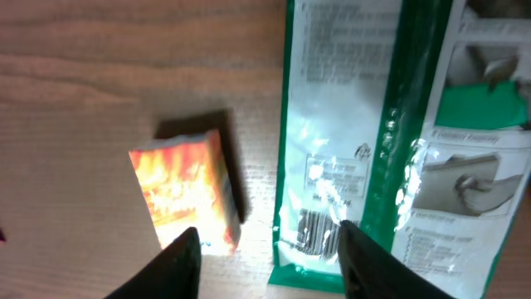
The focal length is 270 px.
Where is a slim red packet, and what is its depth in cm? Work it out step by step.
Pixel: (179, 166)
Edges: (148, 206), (231, 187)
Size in pixels = sqrt((231 - 148)**2 + (206 - 187)**2) = 85 px
True size ~ 5.1 cm
Depth = focal length * true size / size in pixels = 270 * 5.1 / 85 = 16.2 cm
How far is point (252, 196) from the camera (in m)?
0.18
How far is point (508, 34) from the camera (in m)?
0.11
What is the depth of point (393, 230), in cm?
15.5
